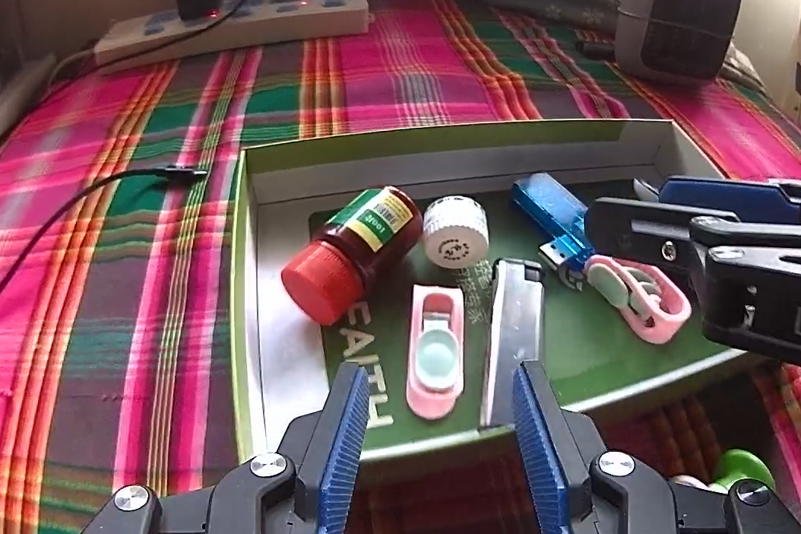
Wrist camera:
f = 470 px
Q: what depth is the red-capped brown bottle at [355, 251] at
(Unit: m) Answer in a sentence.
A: From the viewpoint of this photo, the red-capped brown bottle at [355, 251] is 0.169 meters away.
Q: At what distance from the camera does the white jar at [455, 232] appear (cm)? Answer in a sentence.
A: The white jar at [455, 232] has a depth from the camera of 18.8 centimeters.
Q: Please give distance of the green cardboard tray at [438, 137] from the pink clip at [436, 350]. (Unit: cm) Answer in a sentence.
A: Taking depth into account, the green cardboard tray at [438, 137] and the pink clip at [436, 350] are 11.1 centimeters apart.
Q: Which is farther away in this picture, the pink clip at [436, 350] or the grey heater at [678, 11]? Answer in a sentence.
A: Of the pink clip at [436, 350] and the grey heater at [678, 11], the more distant from the viewpoint is the grey heater.
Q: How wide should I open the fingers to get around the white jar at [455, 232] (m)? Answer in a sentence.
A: From the image, the width of the white jar at [455, 232] is estimated at 0.027 meters.
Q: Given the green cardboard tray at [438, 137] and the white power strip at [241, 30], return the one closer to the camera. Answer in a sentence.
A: Depth-wise, of the green cardboard tray at [438, 137] and the white power strip at [241, 30], the nearer is the green cardboard tray.
